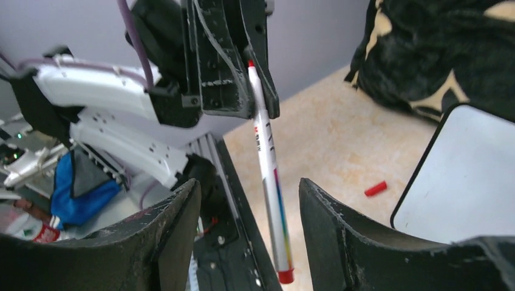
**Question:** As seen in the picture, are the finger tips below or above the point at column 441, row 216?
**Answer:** Above.

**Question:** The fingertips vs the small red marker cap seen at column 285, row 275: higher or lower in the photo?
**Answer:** Higher.

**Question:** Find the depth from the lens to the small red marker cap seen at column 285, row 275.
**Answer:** 139 mm.

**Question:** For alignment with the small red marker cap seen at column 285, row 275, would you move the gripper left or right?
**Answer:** Right.

